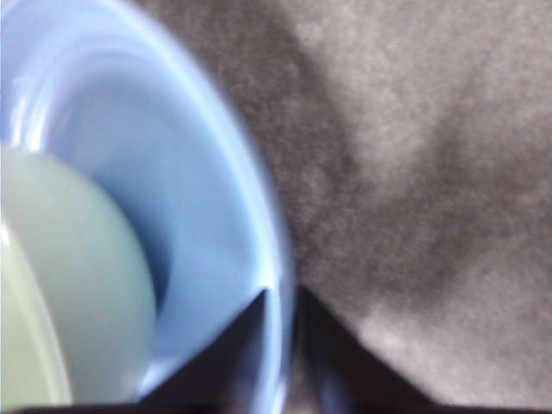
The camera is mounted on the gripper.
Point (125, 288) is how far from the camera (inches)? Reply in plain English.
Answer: The depth of point (125, 288) is 4.5 inches.
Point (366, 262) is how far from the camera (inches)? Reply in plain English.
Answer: The depth of point (366, 262) is 4.6 inches.
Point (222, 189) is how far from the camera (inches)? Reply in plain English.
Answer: The depth of point (222, 189) is 4.6 inches.
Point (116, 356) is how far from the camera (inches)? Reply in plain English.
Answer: The depth of point (116, 356) is 4.3 inches.
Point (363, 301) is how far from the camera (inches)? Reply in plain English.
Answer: The depth of point (363, 301) is 4.8 inches.
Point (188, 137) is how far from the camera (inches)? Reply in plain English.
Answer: The depth of point (188, 137) is 4.7 inches.
